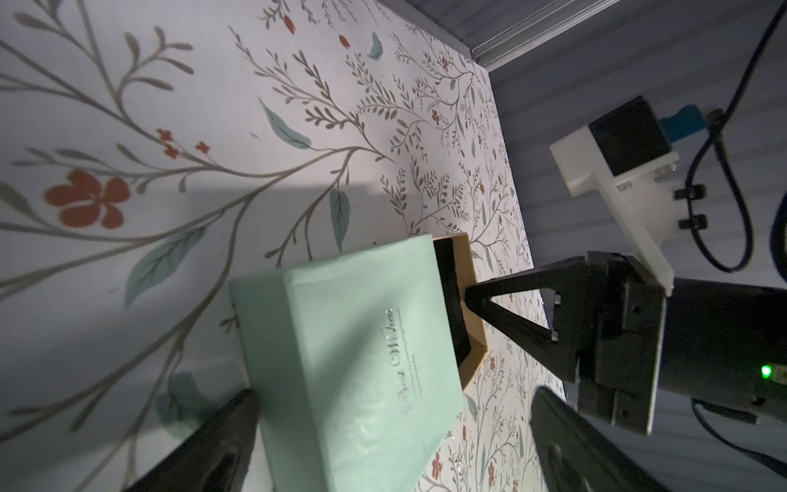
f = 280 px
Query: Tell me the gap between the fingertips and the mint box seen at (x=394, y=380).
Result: 0.8 cm
